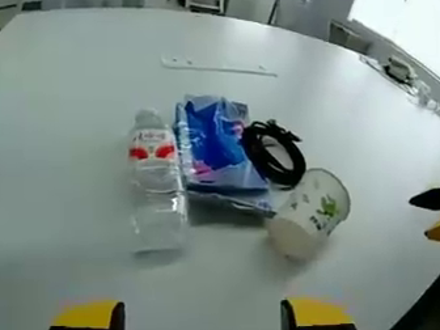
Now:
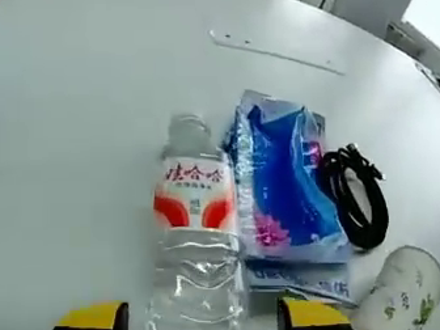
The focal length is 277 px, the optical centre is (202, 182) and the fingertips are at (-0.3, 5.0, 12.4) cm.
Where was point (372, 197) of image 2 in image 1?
[292, 153]
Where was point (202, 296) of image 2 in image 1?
[164, 209]
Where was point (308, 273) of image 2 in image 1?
[237, 196]
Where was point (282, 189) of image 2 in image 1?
[211, 147]
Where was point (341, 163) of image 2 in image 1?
[256, 131]
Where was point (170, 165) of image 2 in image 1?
[135, 133]
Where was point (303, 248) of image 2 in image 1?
[227, 175]
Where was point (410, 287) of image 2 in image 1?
[309, 190]
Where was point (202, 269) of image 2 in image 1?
[161, 191]
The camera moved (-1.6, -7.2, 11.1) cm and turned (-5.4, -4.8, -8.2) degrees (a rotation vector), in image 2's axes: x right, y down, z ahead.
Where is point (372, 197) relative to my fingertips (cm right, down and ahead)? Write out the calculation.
Match in image 1: (292, 153)
Lens distortion: noticeable, but triangulation still works here
With the camera's turn undone = (292, 153) rotated by (5.4, 4.8, 8.2) degrees = (325, 140)
Parallax in y = 140 − 197 = -57 px
Pixels from centre = 140 − 182 = -42 px
Depth = (focal length × move down − pixels from centre × move ahead) ÷ parallax = (277 × (-7.2) − (-42) × 11.1) ÷ (-57) = (-1994.4 − (-466.2)) ÷ (-57) = -1528.2 ÷ (-57) = 26.8 cm
Right of the camera ≈ 19.1 cm
Down from the camera ≈ 1.6 cm
From the fingertips = (right, down, depth) − fingertips = (19.1, 1.6, 26.8) − (-0.3, 5.0, 12.4) = (19.4, -3.4, 14.4) cm
Is that point where the fingertips would close? no
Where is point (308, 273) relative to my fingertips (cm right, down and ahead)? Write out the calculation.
Match in image 1: (237, 196)
Lens distortion: too large to triangulate
Depth ≈ 18.5 cm
Right of the camera ≈ 7.8 cm
Down from the camera ≈ 6.6 cm
From the fingertips = (right, down, depth) − fingertips = (7.8, 6.6, 18.5) − (-0.3, 5.0, 12.4) = (8.1, 1.6, 6.1) cm
Is that point where the fingertips would close? no
